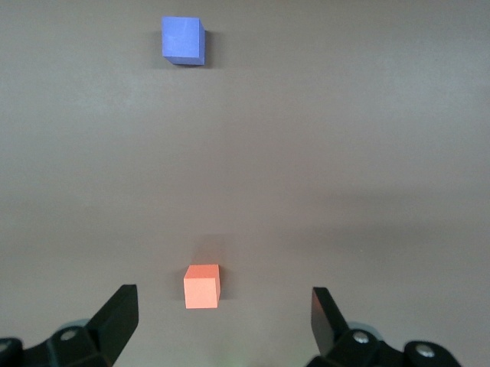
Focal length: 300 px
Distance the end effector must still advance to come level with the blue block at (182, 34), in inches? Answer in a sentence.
The remaining forward travel before the fingers are even with the blue block at (182, 34) is 13.4 in.
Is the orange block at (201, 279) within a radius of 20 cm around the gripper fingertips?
No.
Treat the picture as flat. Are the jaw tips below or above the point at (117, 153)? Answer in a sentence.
The jaw tips appear below the point at (117, 153) in the picture.
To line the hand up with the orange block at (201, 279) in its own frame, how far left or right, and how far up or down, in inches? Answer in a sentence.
To line the gripper up with the orange block at (201, 279) in its own frame, it should move 2.8 in left and 6.5 in down.
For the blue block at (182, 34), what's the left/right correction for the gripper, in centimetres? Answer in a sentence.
The off-center distance of the blue block at (182, 34) from the gripper centerline is 8.9 cm left.
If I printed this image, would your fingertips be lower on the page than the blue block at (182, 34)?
Yes.
